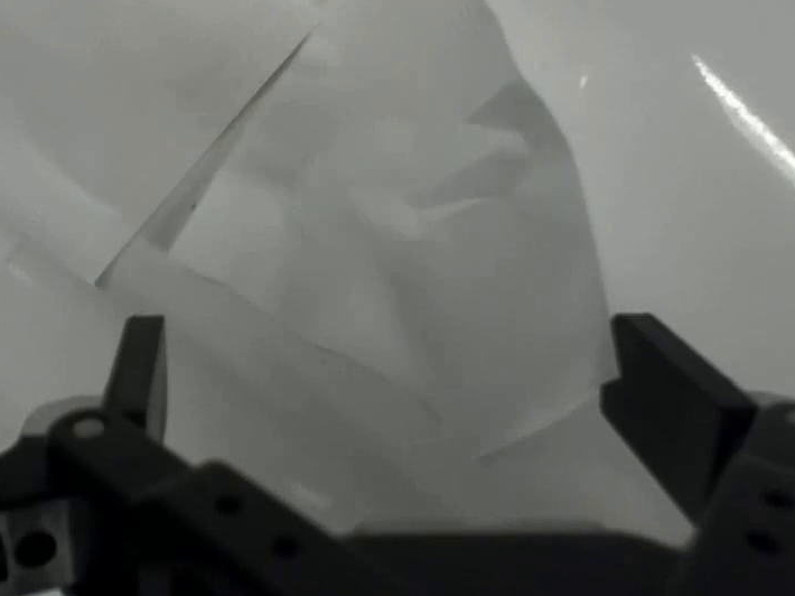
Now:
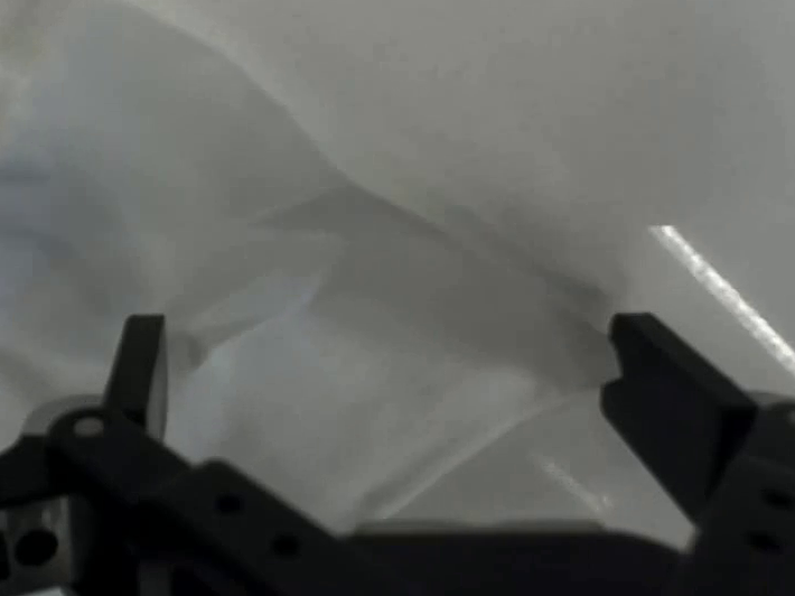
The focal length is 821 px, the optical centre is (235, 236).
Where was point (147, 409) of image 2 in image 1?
on the gripper
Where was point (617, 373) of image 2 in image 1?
on the gripper
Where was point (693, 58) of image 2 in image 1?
out of view
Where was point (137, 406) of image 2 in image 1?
on the gripper
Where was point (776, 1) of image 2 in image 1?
out of view
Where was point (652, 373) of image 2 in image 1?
on the gripper
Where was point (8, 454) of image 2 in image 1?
on the gripper
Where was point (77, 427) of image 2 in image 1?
on the gripper
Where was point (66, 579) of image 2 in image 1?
on the gripper
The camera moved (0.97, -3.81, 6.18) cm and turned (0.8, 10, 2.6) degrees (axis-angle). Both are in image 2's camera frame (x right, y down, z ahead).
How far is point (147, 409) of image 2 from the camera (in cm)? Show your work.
In image 1: it moves with the camera, so can't triangulate
Estimated depth ≈ 12.6 cm
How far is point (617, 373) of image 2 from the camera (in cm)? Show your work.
In image 1: it moves with the camera, so can't triangulate
Estimated depth ≈ 15.6 cm
